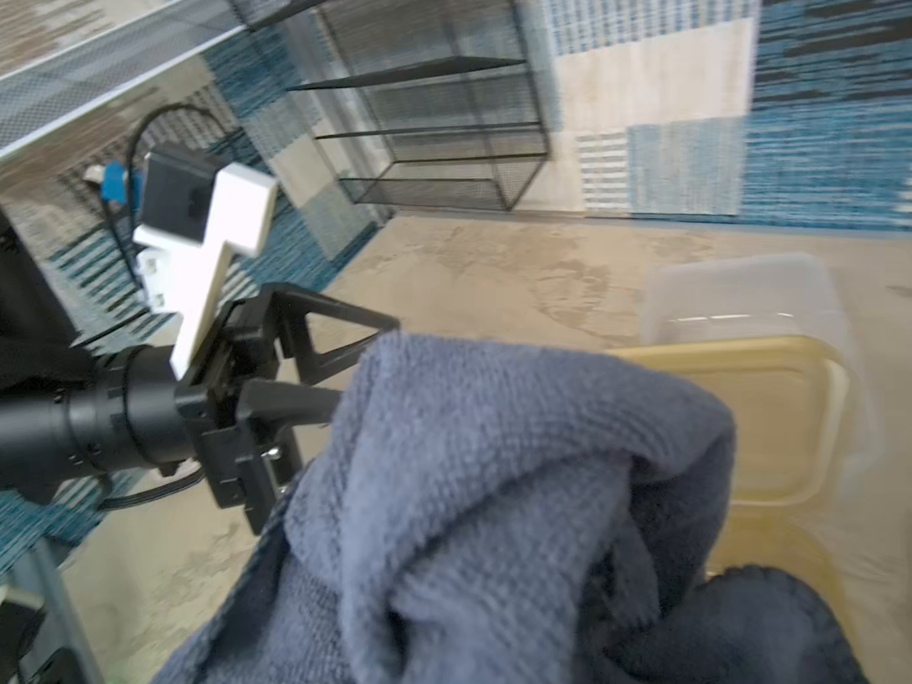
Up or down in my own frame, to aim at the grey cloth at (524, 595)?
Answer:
up
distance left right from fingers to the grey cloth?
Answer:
right 0.006 metres
